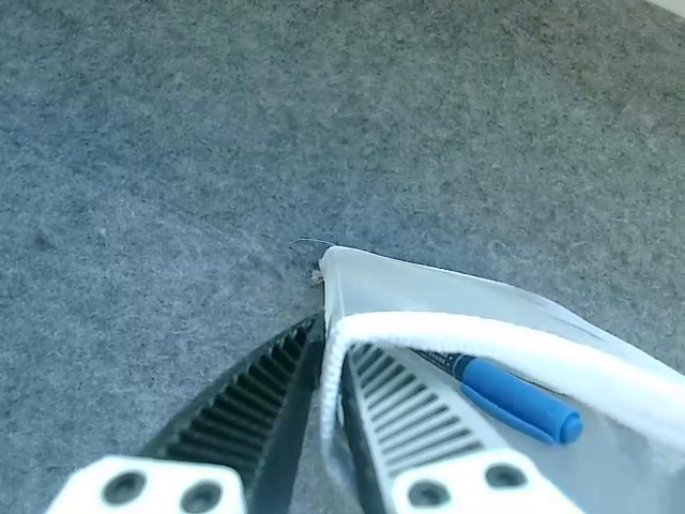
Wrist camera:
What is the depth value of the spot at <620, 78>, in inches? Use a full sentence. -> The spot at <620, 78> sits 14.3 inches from the camera.
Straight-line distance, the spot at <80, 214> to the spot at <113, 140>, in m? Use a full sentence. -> The spot at <80, 214> and the spot at <113, 140> sit about 0.050 metres from each other.
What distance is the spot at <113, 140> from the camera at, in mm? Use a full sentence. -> Looking through the camera, the spot at <113, 140> is about 297 millimetres away.
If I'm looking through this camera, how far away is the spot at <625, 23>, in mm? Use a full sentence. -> In camera coordinates, the spot at <625, 23> has a depth of 377 millimetres.
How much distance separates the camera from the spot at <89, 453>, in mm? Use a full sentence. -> The range from the camera to the spot at <89, 453> is 256 millimetres.
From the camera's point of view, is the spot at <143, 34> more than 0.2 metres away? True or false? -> True
